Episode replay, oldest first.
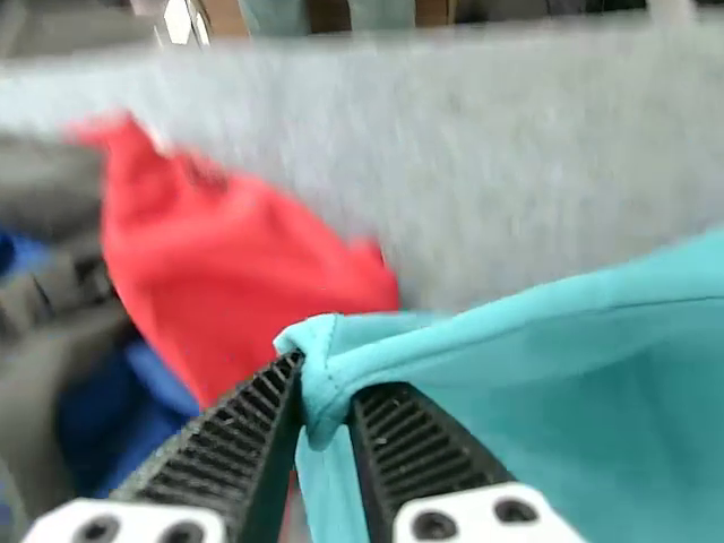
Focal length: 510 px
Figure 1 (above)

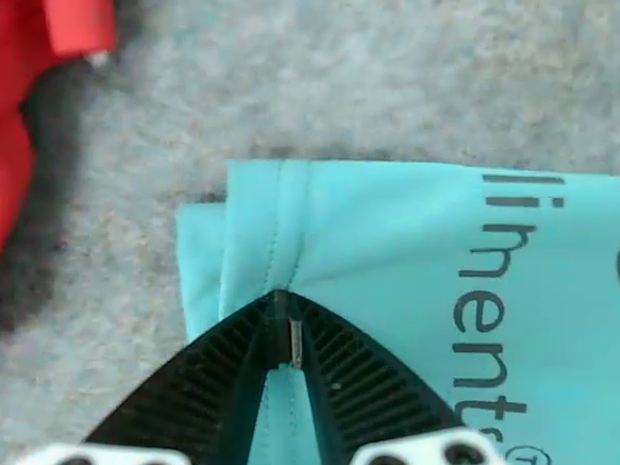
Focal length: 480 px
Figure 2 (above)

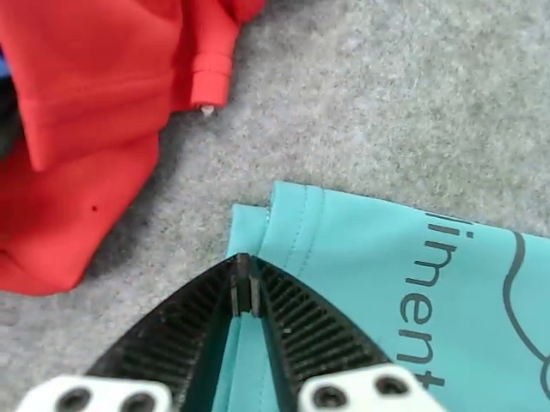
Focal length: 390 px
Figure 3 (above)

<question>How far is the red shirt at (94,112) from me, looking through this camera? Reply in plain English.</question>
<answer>I'd say 10.7 cm.</answer>
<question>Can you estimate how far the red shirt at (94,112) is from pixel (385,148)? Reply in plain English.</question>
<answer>About 11.2 cm apart.</answer>
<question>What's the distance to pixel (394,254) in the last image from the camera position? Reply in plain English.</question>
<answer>15.3 cm from the camera.</answer>
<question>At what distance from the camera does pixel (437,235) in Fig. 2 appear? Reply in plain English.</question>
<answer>The camera is 12.2 cm from pixel (437,235) in Fig. 2.</answer>
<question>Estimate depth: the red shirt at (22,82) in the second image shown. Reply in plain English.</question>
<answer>10.6 cm.</answer>
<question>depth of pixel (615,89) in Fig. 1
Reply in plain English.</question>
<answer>Close to 30.7 cm.</answer>
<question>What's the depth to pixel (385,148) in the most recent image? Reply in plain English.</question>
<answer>The camera is 16.4 cm from pixel (385,148) in the most recent image.</answer>
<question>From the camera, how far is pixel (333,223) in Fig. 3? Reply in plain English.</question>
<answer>Maybe 15.2 cm.</answer>
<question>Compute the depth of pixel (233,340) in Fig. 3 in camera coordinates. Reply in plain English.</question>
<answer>I'd say 14.5 cm.</answer>
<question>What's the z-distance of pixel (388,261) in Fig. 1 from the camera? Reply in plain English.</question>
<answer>Its depth is about 28.0 cm.</answer>
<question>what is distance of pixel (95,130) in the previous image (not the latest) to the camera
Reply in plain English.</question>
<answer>Close to 12.6 cm.</answer>
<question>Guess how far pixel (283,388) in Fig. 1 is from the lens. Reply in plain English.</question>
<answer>11.4 cm or so.</answer>
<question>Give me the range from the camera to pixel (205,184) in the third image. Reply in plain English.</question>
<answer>15.8 cm, roughly.</answer>
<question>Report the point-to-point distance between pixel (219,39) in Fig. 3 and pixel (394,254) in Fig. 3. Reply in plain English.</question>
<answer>It's about 10.5 cm.</answer>
